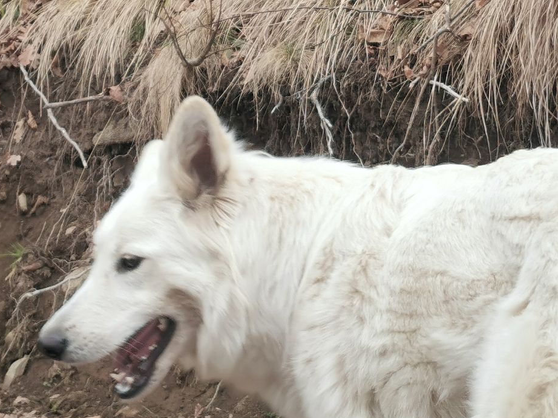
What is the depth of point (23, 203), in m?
6.00
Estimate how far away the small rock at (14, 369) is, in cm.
517.6
